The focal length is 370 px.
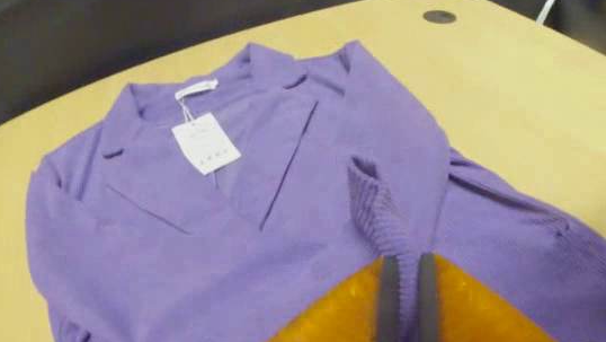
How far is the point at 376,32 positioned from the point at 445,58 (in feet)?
0.43

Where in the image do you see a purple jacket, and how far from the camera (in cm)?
(217, 203), 30.8 cm

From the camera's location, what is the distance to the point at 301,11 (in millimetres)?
589

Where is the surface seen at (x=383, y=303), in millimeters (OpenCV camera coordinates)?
(23, 50, 109)

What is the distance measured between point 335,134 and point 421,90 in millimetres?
122

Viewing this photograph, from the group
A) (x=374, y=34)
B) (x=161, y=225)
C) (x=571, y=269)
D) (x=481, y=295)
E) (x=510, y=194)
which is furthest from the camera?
(x=374, y=34)

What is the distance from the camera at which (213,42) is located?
55.6 cm

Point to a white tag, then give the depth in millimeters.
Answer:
(206, 143), 367 millimeters

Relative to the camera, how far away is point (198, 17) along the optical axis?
0.54m

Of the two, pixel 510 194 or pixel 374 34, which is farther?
pixel 374 34

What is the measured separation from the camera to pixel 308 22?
0.55m

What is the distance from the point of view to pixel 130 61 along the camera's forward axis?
1.815 feet

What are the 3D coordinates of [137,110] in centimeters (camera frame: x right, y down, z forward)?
(-21.2, -7.2, 41.1)

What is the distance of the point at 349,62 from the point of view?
389mm

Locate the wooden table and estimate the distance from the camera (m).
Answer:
(567, 114), 0.300 m

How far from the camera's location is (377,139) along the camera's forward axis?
31.1 centimetres

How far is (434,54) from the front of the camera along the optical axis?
422mm

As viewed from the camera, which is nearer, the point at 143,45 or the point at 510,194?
the point at 510,194

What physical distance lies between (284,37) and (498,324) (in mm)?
526

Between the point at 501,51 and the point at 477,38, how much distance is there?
0.05 meters
